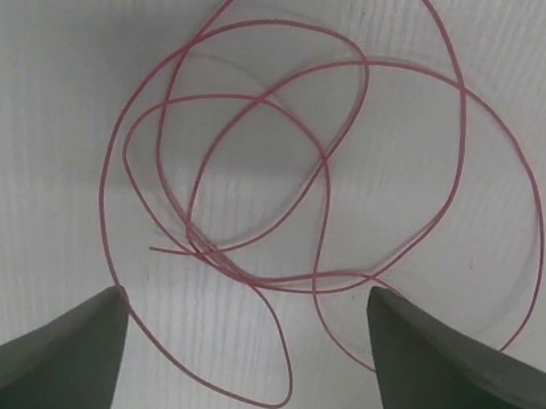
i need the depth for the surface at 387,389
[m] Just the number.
0.129
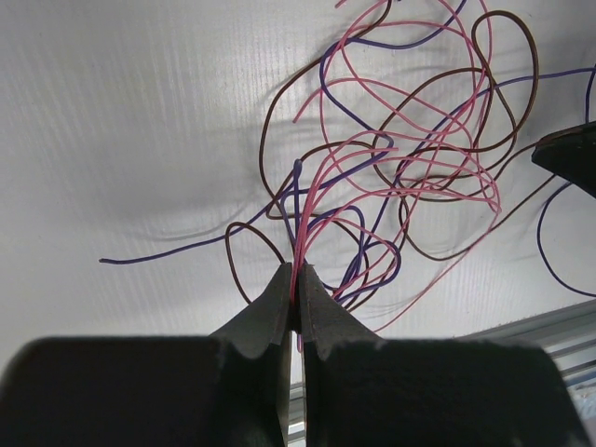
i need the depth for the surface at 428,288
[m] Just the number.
0.265
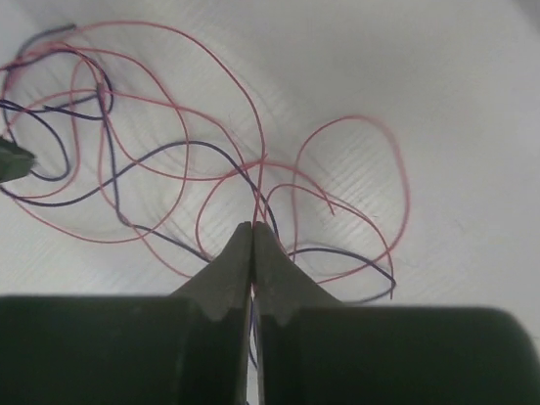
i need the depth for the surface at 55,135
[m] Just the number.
0.228
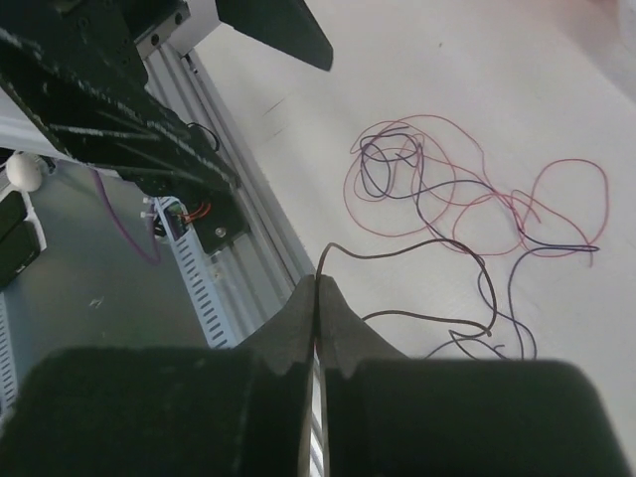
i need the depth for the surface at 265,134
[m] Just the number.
0.530
